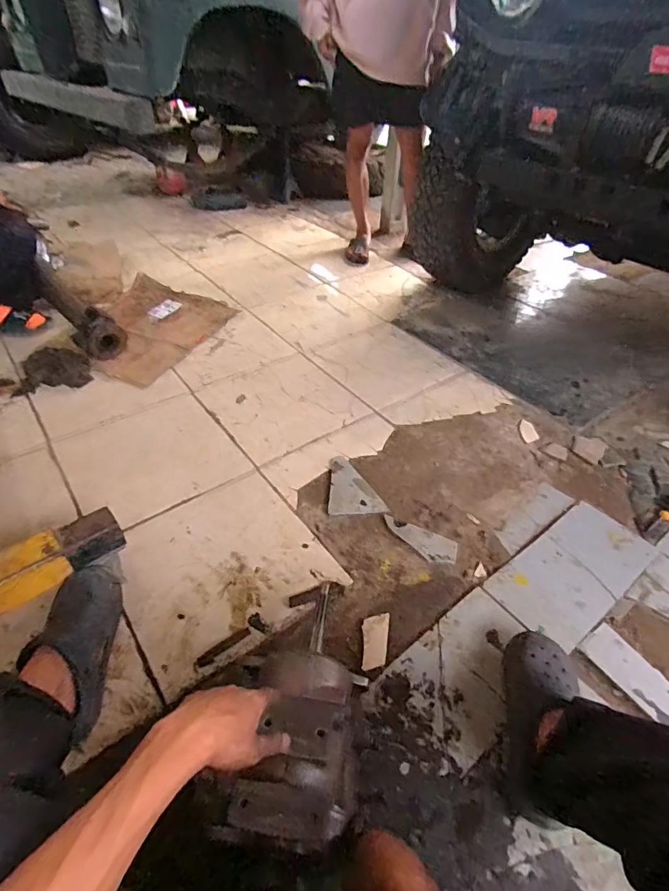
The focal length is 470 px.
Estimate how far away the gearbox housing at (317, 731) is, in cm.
57.7
